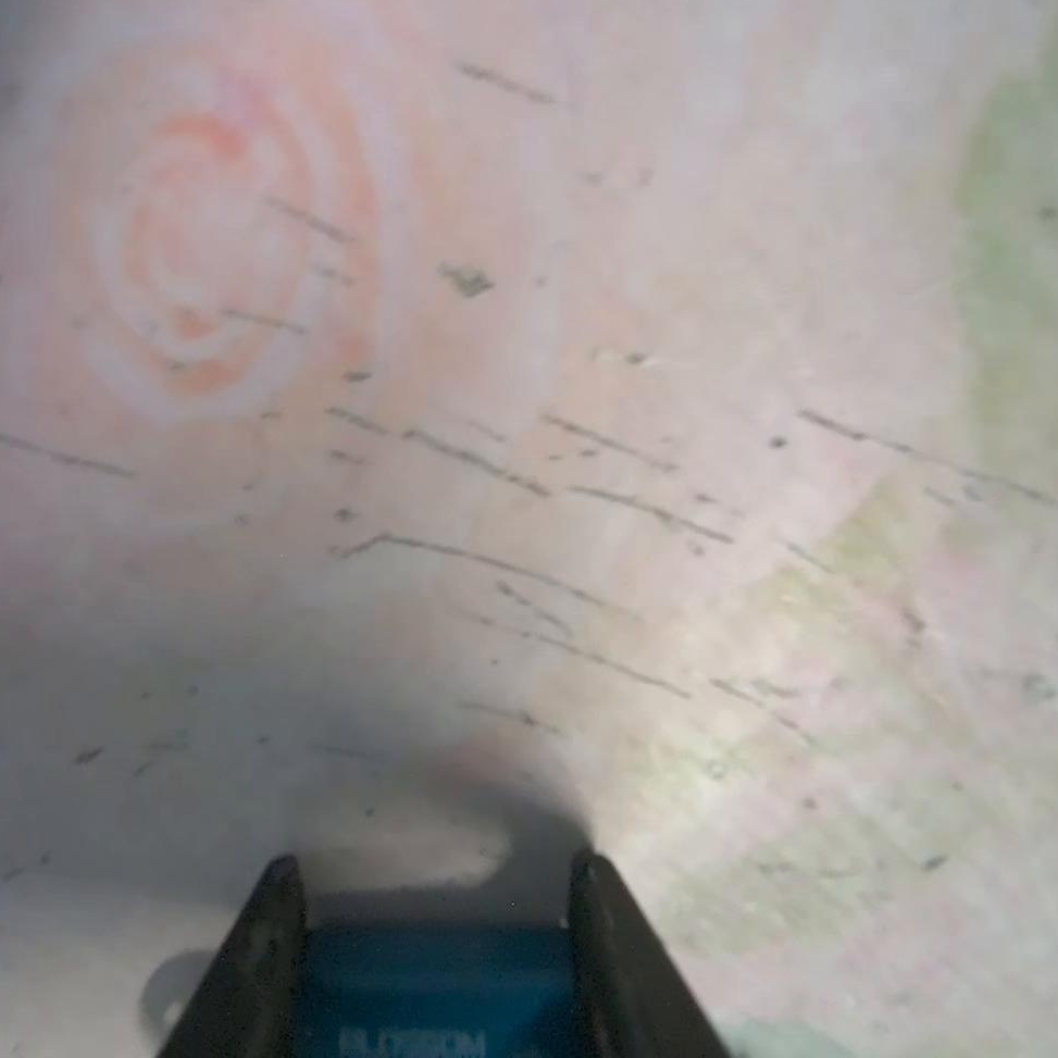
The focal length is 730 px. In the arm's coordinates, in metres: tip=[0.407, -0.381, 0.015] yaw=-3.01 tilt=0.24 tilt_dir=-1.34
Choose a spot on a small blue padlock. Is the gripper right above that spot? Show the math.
Small blue padlock: at (431, 991)
Spot straight below the gripper: (427, 876)
Offset right in the image ~ 0.000 m
Offset up in the image ~ -0.005 m
Image right, in the arm's axes = (cos(yaw), sin(yaw)) = (cos(-3.01), sin(-3.01)) = (-0.991, -0.131)
Image up, in the arm's axes = (-sin(yaw), cos(yaw)) = (0.131, -0.991)
Move = offset right * image right + offset up * image up = 0.000 * (-0.991, -0.131) + (-0.005) * (0.131, -0.991) = (-0.001, 0.005) m
Target = tip + move = (0.407, -0.381) + (-0.001, 0.005) = (0.406, -0.376) m
Distance to move = sqrt((-0.001)**2 + 0.005**2) = 0.005 m
Lined up (within 0.02 m)? 0.005 < 0.02, so yes
